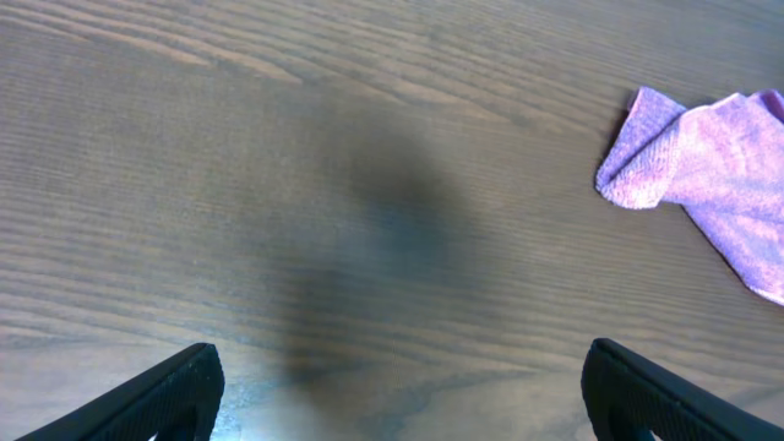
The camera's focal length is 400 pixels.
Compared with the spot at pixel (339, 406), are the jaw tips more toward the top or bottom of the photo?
Top
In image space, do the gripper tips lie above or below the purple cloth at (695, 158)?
Below
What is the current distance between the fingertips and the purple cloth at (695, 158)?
Around 35.1 centimetres
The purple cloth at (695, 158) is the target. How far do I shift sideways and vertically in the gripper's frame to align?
Right by 24.9 centimetres, then down by 2.5 centimetres
